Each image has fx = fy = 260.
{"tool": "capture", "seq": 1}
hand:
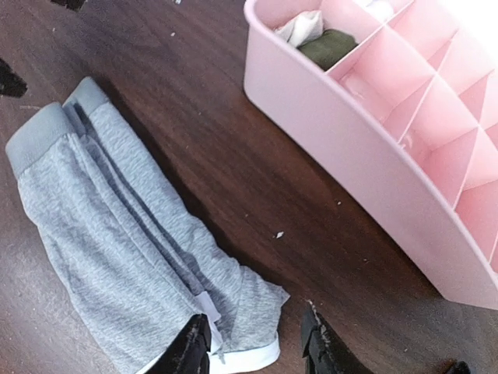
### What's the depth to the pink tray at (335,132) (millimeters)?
151

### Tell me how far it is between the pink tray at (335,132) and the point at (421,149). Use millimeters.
135

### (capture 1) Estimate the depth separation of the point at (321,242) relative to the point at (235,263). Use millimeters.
26

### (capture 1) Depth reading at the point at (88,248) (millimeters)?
141

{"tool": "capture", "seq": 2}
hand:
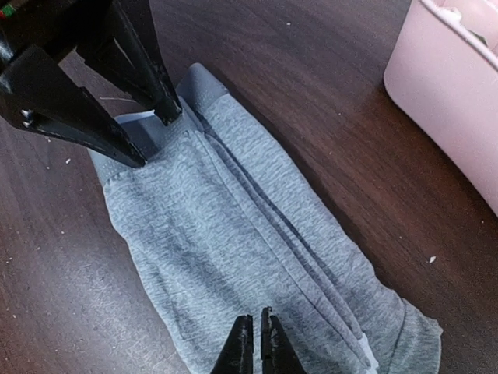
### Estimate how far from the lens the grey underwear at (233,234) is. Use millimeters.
120

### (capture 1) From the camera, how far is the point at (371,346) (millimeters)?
171

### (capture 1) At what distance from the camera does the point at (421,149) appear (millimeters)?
219

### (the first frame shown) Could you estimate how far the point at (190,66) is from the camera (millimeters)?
205

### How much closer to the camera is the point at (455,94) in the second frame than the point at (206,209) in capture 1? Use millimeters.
73

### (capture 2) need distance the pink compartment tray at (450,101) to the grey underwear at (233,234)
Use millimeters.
136

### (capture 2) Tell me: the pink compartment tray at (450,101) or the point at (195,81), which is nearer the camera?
pink compartment tray at (450,101)

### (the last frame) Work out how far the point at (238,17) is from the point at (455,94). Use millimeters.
174

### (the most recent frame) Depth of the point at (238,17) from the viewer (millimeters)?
192

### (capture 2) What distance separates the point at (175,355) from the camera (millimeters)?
121

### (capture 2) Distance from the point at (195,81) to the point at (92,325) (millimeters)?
167

